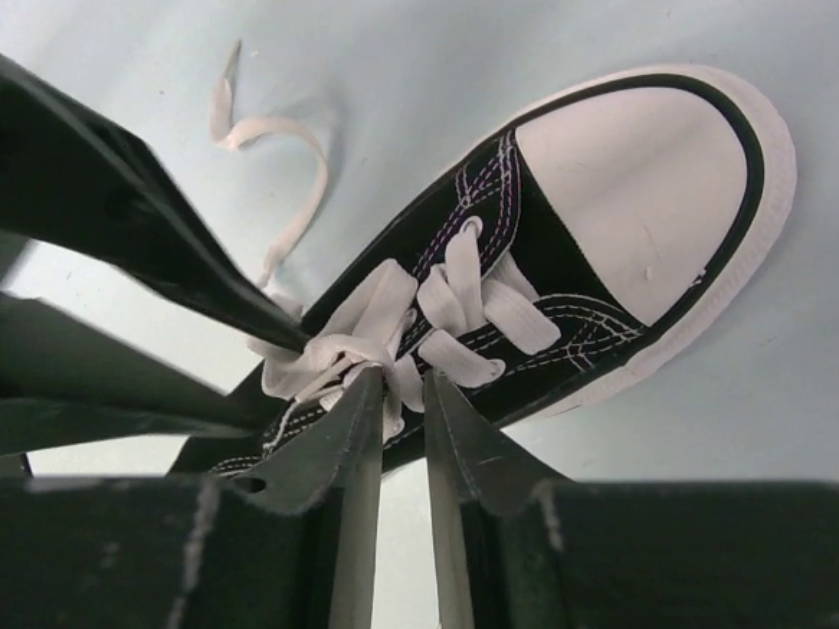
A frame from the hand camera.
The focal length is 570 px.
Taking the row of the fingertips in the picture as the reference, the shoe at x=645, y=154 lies above it.
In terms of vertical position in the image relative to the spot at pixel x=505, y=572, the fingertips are further up.
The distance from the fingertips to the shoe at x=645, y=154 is 0.084 meters.
